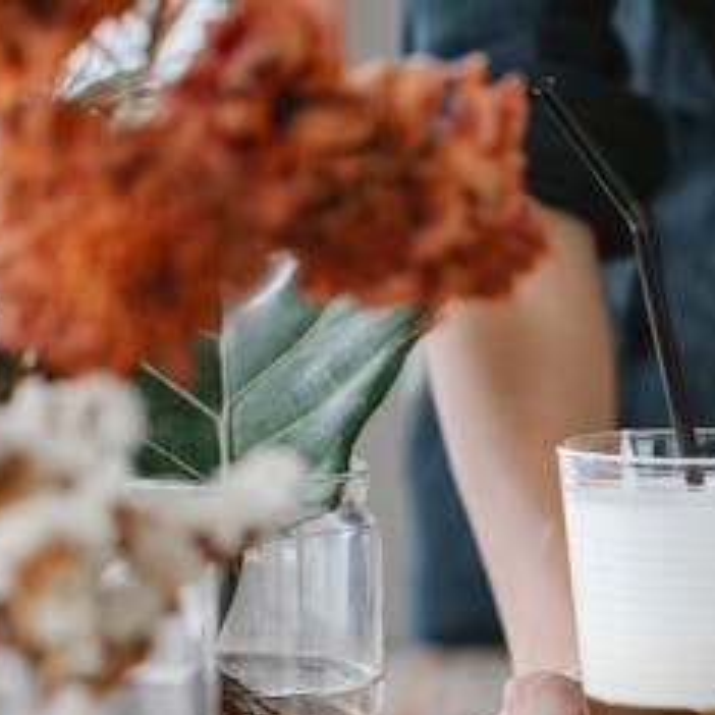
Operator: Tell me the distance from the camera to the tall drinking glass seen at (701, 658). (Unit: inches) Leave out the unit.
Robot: 44.3
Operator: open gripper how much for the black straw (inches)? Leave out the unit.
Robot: 0.3
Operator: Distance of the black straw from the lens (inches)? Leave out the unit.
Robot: 45.1
